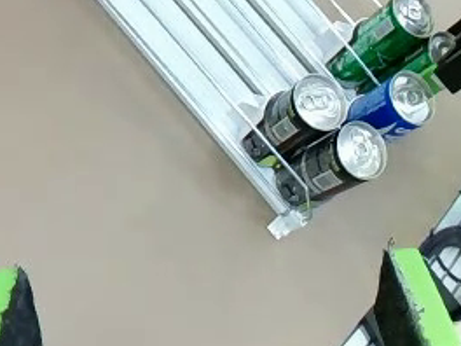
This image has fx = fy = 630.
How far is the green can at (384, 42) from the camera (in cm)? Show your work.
Actual size: about 5.8 cm
Opposite edges: (363, 21), (404, 62)
Apparent size = sqrt((404 - 363)^2 + (62 - 21)^2) = 58 px
Distance = focal length * actual size / apparent size = 630 * 5.8 / 58 = 63.0 cm
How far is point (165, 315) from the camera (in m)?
0.546
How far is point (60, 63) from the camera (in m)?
0.604
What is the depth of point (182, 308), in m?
0.554
